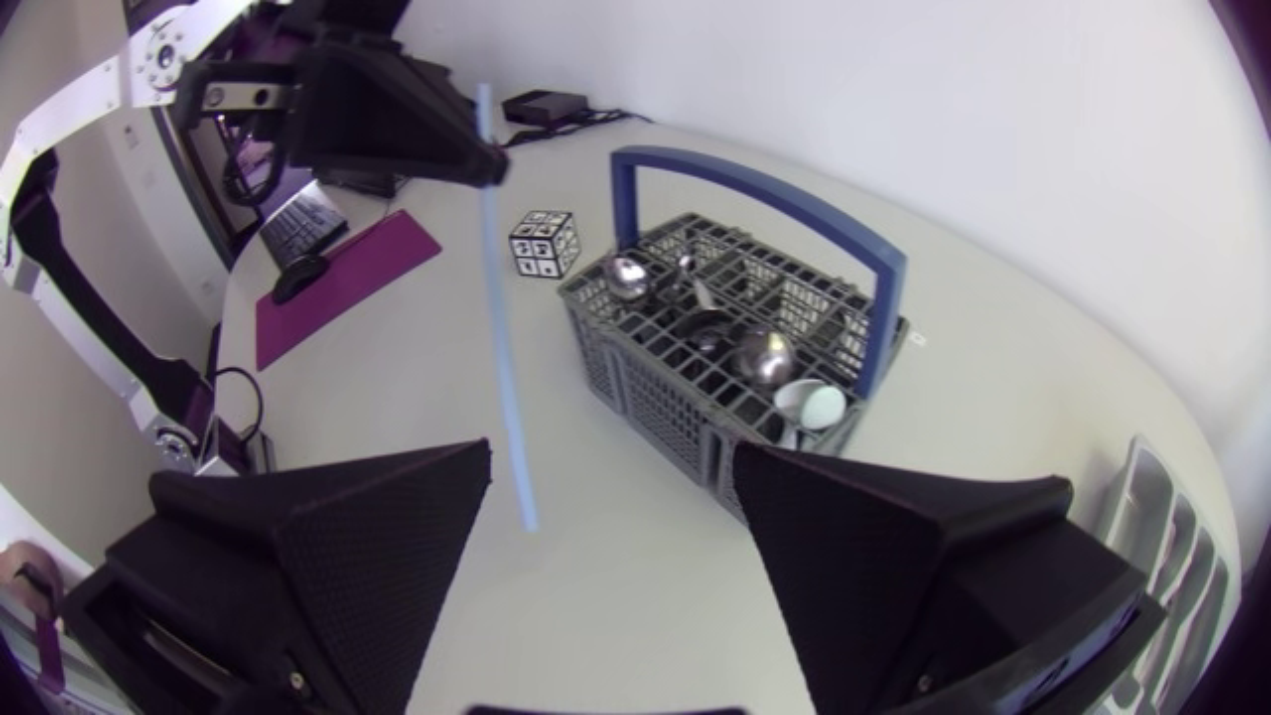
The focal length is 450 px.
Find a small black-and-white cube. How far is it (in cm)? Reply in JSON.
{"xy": [545, 239], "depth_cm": 51.0}
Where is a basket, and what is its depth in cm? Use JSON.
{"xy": [656, 370], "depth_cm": 27.0}
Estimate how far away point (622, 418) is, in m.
0.391
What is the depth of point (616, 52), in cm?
87.8
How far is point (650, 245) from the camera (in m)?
0.362
